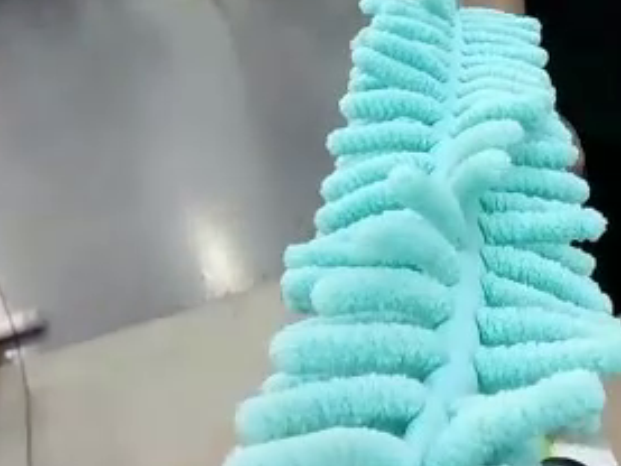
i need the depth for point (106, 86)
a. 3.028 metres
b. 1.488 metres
a
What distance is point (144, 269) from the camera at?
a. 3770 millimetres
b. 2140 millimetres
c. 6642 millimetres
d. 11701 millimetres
b
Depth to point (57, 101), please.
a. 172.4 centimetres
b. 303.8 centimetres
b
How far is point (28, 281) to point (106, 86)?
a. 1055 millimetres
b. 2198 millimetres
a
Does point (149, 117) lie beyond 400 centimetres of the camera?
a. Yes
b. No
b
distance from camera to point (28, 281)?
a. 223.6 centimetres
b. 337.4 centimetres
a
